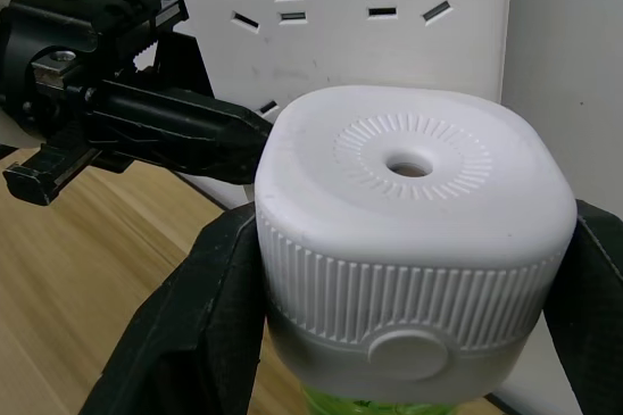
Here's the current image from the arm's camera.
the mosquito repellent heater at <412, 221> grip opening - 51 mm
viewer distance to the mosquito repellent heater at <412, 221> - 68 mm
